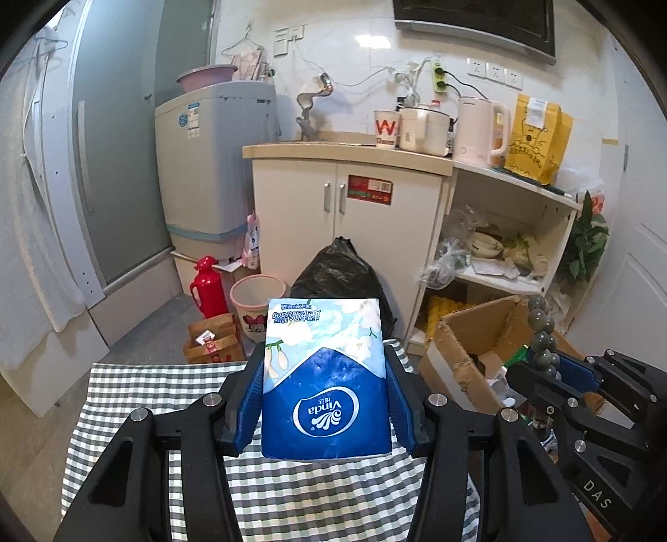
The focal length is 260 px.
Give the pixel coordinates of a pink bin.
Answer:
(257, 300)

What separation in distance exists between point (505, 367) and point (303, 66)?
1.433 m

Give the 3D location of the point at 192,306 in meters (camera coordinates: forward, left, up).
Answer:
(1.305, 0.731, -0.113)

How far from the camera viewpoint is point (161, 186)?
1.023 meters

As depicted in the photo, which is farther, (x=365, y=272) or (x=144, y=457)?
(x=365, y=272)

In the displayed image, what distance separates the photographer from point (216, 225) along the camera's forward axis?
991mm

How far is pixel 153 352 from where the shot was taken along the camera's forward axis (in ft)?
3.313

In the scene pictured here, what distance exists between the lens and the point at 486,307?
0.358 m

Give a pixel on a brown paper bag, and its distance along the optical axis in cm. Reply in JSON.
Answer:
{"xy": [215, 342], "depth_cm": 78.0}

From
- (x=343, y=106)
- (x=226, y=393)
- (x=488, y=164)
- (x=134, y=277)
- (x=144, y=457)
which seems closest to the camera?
(x=144, y=457)

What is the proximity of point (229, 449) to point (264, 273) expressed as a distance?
1124 millimetres

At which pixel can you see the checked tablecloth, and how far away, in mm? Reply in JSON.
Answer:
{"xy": [167, 392], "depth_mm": 322}

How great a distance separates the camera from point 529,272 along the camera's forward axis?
2.428ft

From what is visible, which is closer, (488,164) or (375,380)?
(375,380)

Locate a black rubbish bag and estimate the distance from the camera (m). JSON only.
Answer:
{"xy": [342, 271], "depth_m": 0.830}

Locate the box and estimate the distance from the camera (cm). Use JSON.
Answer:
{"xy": [471, 334], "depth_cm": 38.6}

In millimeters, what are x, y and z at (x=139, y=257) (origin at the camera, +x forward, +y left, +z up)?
(1090, 958, 149)

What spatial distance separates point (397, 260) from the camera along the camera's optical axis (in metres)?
0.846

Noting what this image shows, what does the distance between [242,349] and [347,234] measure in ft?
1.766

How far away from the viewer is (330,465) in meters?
0.257

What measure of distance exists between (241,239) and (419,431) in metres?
1.147

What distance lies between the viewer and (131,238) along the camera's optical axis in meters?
1.008

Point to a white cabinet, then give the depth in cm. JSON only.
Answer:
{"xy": [346, 209], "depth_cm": 83.3}
